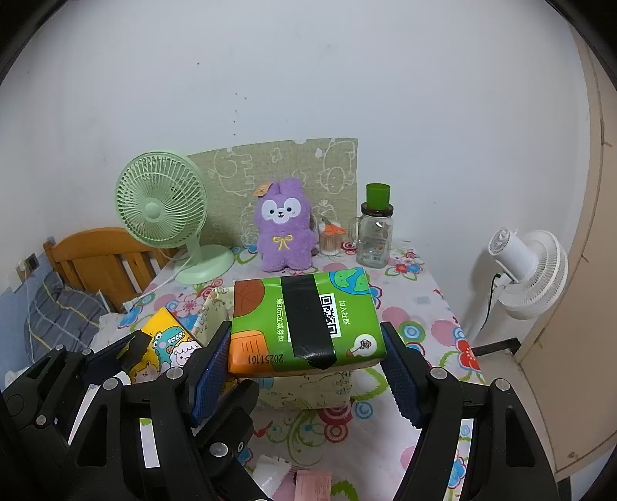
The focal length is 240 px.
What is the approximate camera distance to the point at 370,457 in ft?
0.670

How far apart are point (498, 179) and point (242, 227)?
804mm

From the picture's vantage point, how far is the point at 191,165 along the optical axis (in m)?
0.379

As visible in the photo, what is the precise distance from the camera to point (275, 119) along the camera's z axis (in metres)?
0.495

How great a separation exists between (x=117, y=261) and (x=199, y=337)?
28.84 inches

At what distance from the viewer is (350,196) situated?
59.5 centimetres

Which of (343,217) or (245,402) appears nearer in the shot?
(245,402)

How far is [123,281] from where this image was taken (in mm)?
747

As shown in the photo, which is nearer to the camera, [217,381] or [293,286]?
[217,381]

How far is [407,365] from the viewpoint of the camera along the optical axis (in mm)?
78

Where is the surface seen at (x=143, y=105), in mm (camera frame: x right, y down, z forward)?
(-466, -454, 441)

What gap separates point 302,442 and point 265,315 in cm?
23.0

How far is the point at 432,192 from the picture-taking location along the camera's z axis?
22.43 inches

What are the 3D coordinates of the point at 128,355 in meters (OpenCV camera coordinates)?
(-0.102, 0.053, 0.101)

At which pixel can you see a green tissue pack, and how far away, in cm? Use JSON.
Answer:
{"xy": [305, 320], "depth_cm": 10.7}

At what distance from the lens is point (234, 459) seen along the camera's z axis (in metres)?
0.064

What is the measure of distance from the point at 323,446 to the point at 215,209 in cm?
61.4

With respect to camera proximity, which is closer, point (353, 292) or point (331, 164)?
point (353, 292)
